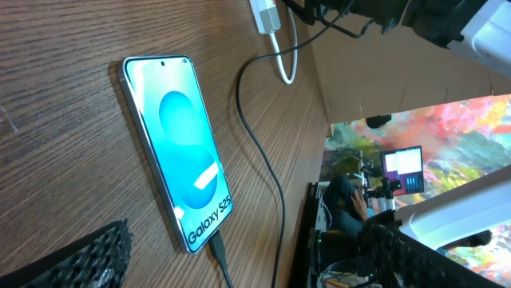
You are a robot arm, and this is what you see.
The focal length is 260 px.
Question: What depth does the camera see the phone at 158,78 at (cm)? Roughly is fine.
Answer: 18 cm.

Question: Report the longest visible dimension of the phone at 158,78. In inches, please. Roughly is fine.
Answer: 6 in.

